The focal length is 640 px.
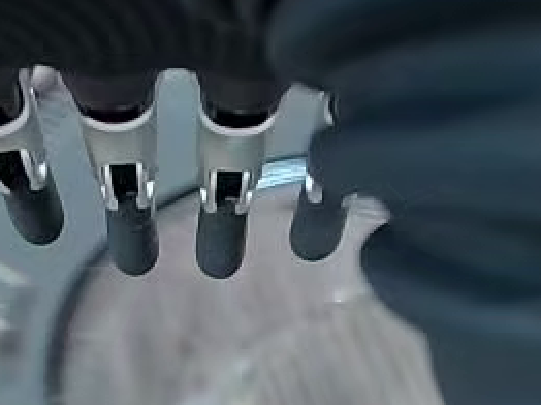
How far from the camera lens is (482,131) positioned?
60 mm

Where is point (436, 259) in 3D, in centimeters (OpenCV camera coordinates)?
(1.7, 0.6, 7.1)

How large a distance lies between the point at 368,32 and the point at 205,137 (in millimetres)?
79

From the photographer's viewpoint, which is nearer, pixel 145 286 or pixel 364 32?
pixel 364 32

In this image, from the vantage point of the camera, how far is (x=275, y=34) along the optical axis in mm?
69

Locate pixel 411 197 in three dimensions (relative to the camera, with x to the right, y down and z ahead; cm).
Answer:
(1.4, 0.0, 6.9)

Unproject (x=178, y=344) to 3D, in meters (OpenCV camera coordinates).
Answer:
(-0.042, 0.064, 0.288)

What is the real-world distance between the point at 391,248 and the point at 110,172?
9.1 cm

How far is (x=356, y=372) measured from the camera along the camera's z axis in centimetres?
29.4

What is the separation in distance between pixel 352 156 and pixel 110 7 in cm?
3.1

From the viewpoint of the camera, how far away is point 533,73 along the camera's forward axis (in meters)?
0.057

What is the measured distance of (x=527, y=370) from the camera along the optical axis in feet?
0.217

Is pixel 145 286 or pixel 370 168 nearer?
pixel 370 168

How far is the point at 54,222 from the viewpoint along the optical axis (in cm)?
16.5

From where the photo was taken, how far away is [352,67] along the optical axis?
6.6cm

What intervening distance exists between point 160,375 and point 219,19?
24.4cm

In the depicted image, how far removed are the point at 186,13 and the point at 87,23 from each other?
0.039 ft

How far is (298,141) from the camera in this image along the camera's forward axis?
25.2 centimetres

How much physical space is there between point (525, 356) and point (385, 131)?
0.085 ft

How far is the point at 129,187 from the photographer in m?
0.158
